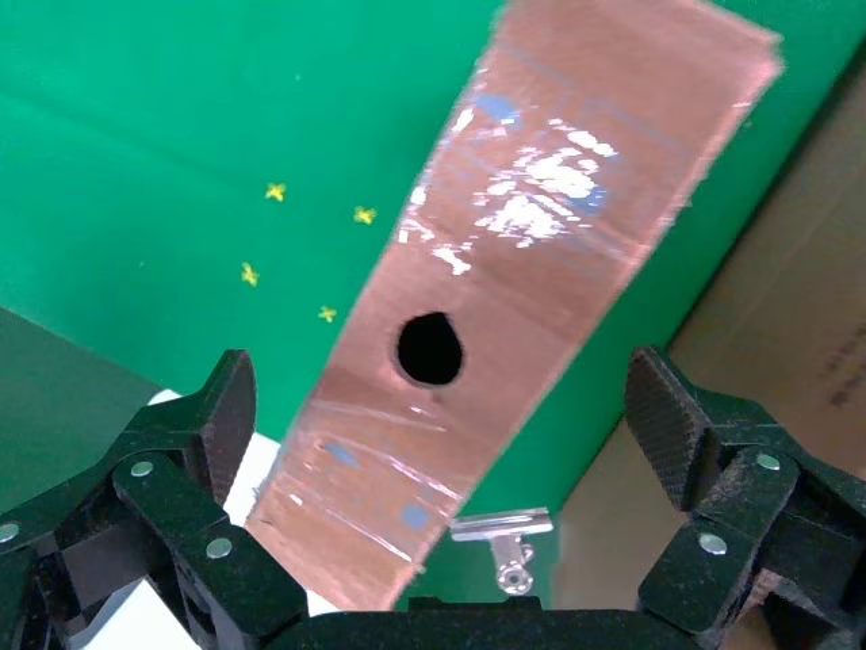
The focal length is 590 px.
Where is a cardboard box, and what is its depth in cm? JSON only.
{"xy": [517, 283], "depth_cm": 14.0}
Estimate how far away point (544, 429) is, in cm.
41.4
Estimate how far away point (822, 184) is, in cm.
28.4
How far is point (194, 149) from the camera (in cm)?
38.5
